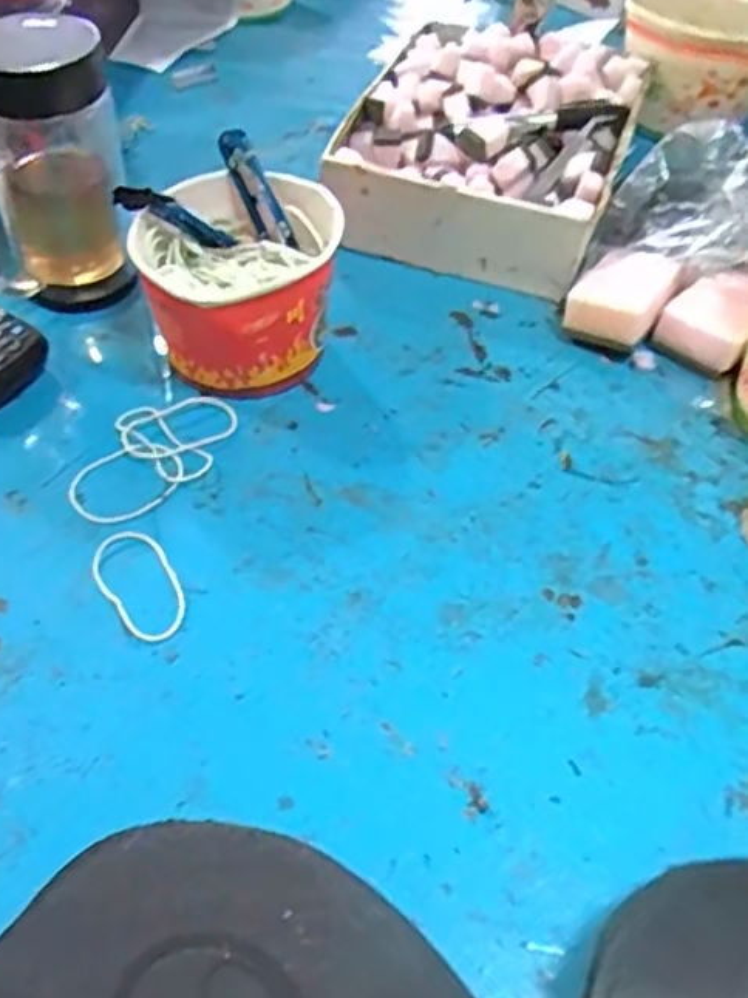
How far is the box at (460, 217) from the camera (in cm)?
64.7
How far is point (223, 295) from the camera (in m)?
0.473
